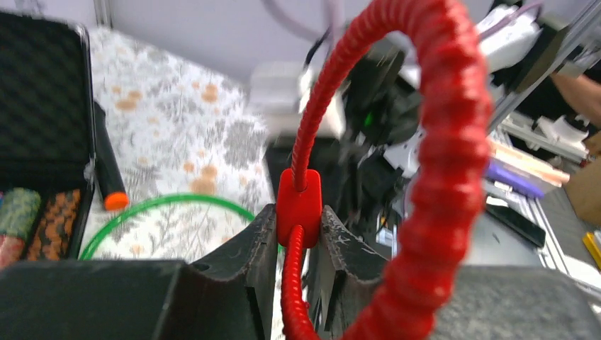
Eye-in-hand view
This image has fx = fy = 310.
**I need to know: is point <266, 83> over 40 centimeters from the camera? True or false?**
False.

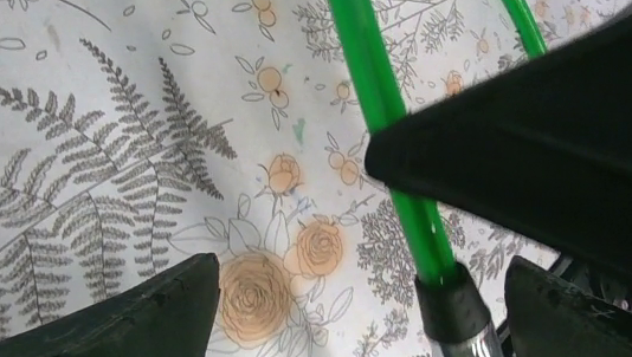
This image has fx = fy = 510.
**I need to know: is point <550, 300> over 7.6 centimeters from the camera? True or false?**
True.

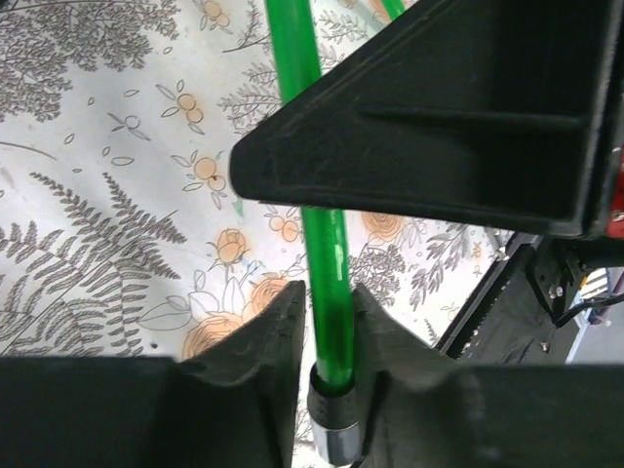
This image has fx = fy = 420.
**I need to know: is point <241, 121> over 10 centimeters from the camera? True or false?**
True.

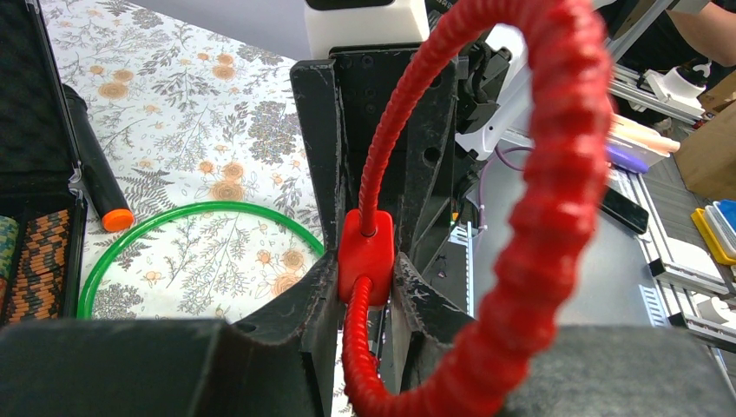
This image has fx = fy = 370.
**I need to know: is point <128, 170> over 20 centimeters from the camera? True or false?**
True.

